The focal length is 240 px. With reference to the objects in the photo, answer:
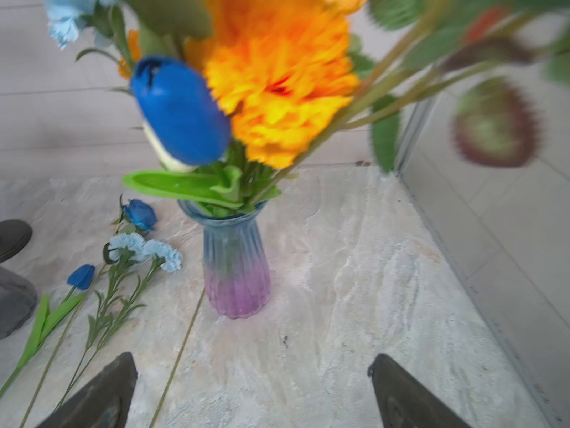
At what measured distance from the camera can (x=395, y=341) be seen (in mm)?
369

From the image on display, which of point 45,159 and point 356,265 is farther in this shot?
point 45,159

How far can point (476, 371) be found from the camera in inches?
13.90

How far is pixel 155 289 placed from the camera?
394mm

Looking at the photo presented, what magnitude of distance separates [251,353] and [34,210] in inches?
24.19

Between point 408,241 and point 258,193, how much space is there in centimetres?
40.2

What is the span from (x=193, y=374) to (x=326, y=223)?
1.148 ft

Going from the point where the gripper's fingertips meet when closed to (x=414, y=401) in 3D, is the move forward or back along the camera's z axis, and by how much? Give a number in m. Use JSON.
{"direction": "back", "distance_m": 0.017}

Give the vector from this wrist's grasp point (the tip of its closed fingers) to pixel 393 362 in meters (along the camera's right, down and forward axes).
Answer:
(0.050, -0.004, -0.002)

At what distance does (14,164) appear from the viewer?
1.875 ft

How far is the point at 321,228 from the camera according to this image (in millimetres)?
508

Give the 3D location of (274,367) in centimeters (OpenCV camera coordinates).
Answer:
(-1.6, 20.2, 33.1)

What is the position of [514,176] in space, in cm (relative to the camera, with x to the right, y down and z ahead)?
(35.5, -5.5, 42.8)

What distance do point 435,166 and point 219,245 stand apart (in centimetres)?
52.9

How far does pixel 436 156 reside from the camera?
22.99 inches

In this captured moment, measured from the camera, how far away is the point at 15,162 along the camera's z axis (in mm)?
568

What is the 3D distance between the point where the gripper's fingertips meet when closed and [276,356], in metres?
0.284

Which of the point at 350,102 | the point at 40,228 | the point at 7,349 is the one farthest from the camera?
the point at 40,228

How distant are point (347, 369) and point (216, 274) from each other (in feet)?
0.719

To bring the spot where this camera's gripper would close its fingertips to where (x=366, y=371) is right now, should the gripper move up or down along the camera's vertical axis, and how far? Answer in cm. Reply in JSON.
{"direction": "down", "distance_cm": 14.7}

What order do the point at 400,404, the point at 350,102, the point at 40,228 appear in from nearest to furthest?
the point at 400,404, the point at 350,102, the point at 40,228

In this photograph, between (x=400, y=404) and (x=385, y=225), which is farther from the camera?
(x=385, y=225)

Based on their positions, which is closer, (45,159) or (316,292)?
(316,292)

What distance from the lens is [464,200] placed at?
1.701 ft

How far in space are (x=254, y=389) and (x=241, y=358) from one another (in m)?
0.041

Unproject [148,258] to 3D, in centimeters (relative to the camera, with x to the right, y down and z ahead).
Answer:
(-26.5, 8.0, 43.0)

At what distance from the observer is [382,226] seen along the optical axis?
51.9cm
